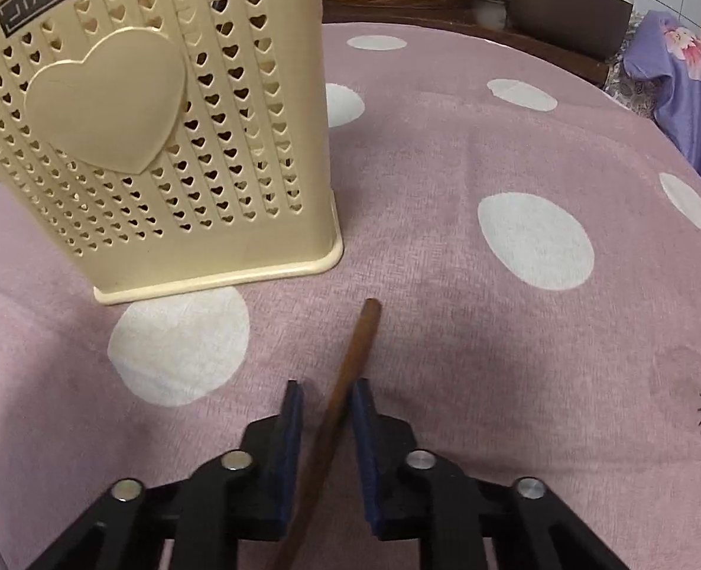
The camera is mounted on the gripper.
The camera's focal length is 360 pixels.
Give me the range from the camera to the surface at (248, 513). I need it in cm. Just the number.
6.1

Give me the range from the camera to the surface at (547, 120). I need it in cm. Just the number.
24.9

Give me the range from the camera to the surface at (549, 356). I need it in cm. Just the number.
13.3

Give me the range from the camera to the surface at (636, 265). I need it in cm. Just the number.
16.0

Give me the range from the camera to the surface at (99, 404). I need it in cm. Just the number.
12.6

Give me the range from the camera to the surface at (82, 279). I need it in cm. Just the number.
16.9

